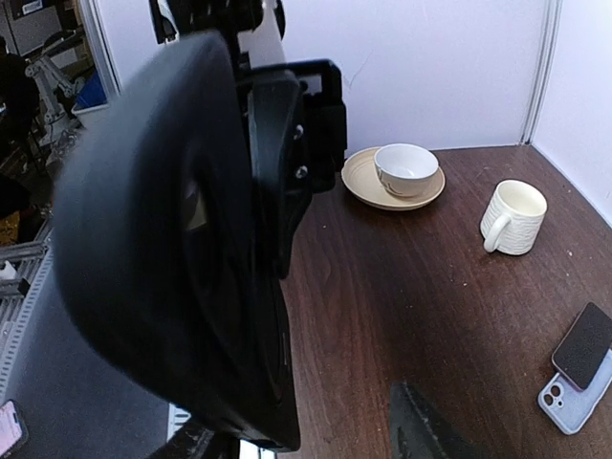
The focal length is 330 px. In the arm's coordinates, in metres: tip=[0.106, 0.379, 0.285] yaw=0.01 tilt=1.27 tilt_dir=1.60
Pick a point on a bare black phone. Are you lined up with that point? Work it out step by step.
Bare black phone: pixel (579, 356)
Spot straight below the gripper: below the picture
Gap right in the picture ≈ 0.331 m
Gap up in the picture ≈ 0.080 m
Picture right, in the arm's axes = (cos(yaw), sin(yaw)) = (cos(0.01), sin(0.01)) = (1.000, 0.010)
Picture up, in the arm's axes = (-sin(yaw), cos(yaw)) = (-0.010, 1.000)
Move = gap right × picture right + gap up × picture up = 0.331 × (1.000, 0.010) + 0.080 × (-0.010, 1.000) = (0.330, 0.083) m
Goal = tip + move = (0.106, 0.379) + (0.330, 0.083) = (0.436, 0.462) m
Length of the move = √(0.330² + 0.083²) = 0.340 m
Lined up (within 0.02 m)? 0.340 ≥ 0.02, so no
